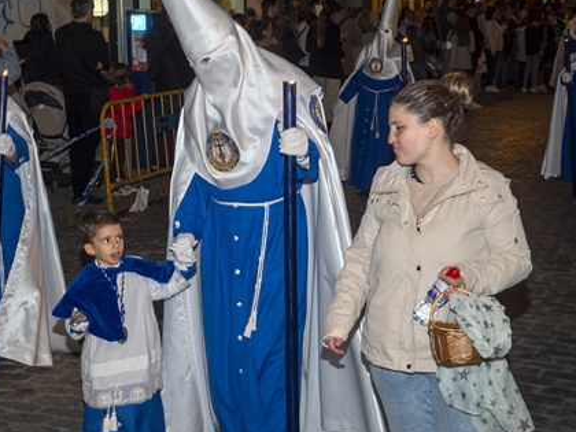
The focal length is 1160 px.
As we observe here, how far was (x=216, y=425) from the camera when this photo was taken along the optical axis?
5721mm

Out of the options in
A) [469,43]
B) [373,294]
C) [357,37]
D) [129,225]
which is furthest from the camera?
[469,43]

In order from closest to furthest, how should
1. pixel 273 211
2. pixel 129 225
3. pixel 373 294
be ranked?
pixel 373 294 → pixel 273 211 → pixel 129 225

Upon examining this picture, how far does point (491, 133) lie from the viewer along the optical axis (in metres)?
18.5

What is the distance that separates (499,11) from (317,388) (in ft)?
85.8

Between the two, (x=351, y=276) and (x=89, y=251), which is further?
(x=89, y=251)

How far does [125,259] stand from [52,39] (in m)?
9.37

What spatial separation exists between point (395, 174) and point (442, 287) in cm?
52

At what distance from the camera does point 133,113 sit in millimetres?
12727

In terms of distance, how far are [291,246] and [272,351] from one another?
56 centimetres

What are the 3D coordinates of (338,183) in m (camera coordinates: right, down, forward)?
(0.23, -0.15, 5.41)

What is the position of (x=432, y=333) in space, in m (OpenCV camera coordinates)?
(0.49, 0.40, 3.91)

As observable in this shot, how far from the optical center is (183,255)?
5.15 metres

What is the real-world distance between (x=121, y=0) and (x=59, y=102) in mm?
8905

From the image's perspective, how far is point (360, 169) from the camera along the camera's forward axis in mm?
12796

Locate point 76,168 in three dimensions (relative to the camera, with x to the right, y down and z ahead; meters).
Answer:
(-2.24, -0.51, 12.18)

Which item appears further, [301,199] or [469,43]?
[469,43]

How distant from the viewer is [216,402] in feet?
17.3

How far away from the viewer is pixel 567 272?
9310mm

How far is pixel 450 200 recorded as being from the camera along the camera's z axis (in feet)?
13.5

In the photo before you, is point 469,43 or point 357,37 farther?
point 469,43

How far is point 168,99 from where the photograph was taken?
1423cm

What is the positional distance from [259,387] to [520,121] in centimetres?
1591
